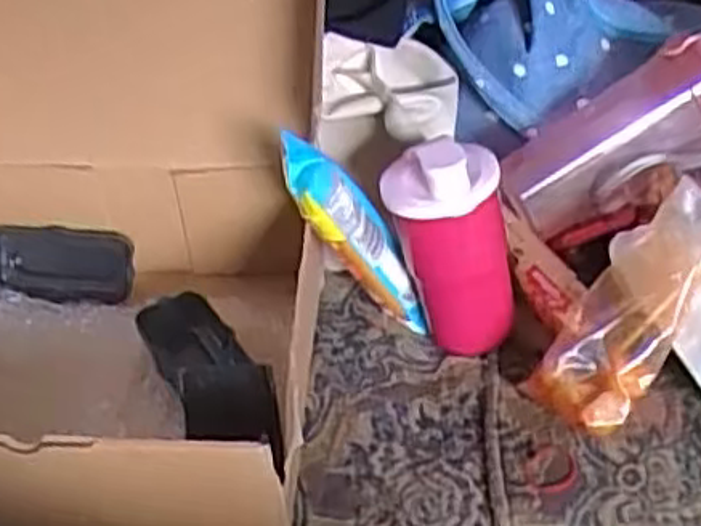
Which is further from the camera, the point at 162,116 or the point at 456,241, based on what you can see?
the point at 162,116

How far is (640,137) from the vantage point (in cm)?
76.0

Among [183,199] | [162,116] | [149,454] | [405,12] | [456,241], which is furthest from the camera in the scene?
[162,116]

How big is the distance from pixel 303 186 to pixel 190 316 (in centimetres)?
13.7

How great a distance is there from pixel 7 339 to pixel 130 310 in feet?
0.289

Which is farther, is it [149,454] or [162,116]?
[162,116]

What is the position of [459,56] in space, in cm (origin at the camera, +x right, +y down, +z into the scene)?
(9.1, -17.3, 83.3)

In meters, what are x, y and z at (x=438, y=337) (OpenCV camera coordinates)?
(0.063, 0.054, 0.715)

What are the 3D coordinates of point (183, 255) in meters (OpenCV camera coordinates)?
(-0.125, -0.005, 0.743)

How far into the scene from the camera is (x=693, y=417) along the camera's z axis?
63.1 centimetres

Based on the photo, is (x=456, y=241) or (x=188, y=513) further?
(x=456, y=241)

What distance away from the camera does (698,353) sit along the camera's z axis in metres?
0.611

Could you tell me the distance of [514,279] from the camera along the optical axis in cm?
70.9

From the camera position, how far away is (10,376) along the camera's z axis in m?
0.675

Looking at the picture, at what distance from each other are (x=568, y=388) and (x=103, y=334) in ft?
1.033

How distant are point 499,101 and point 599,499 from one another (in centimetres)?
36.8

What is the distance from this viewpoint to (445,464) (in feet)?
2.001

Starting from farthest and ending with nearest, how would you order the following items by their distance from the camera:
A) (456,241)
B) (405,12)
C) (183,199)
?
(405,12) → (183,199) → (456,241)

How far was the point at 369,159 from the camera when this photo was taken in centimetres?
75.3

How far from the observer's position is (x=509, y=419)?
63.4 centimetres

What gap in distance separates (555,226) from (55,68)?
0.485 metres

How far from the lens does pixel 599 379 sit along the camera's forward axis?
61.4 centimetres

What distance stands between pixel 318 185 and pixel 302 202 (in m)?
0.017
